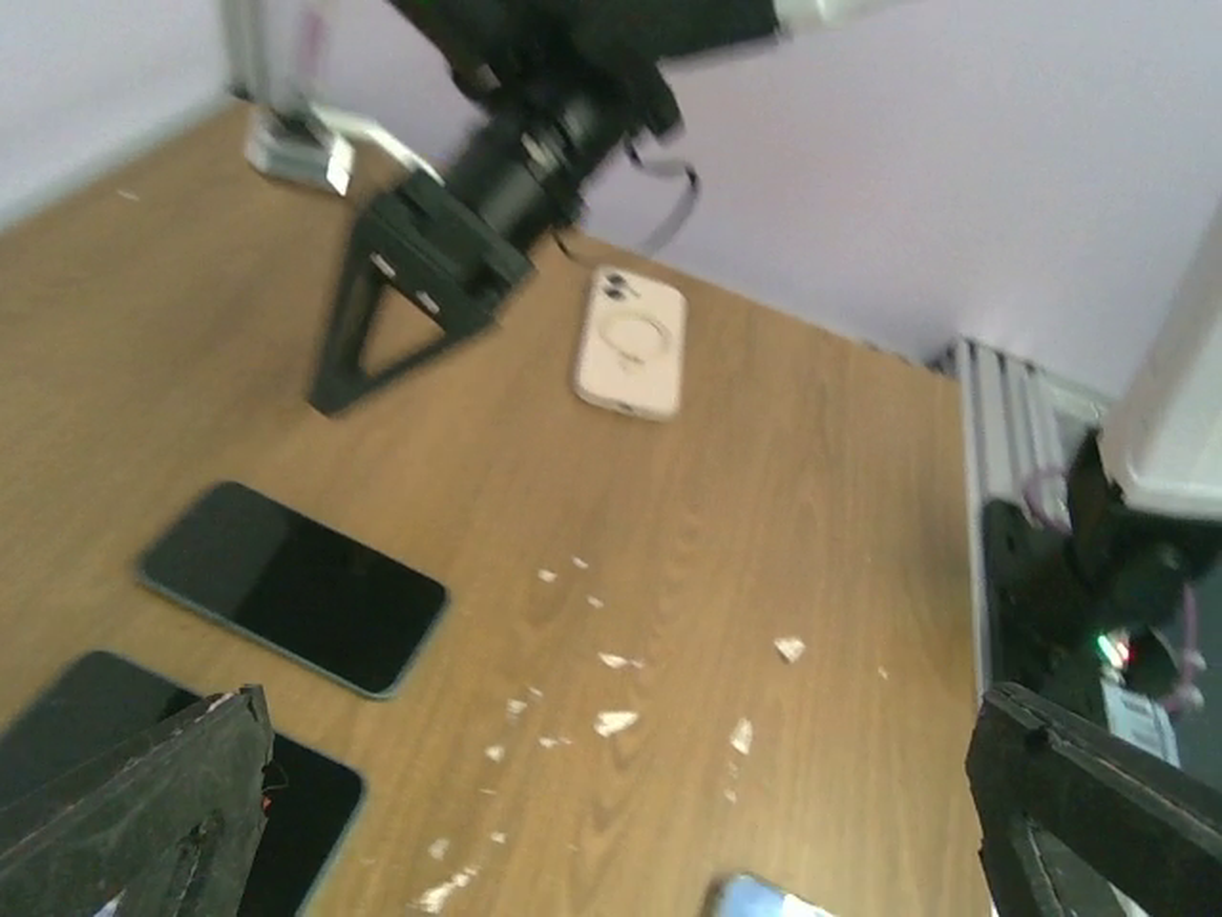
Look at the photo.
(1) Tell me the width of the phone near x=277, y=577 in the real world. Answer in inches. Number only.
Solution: 2.7
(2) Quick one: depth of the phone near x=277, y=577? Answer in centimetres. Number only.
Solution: 38.3
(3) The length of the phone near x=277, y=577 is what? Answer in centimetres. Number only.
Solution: 14.4
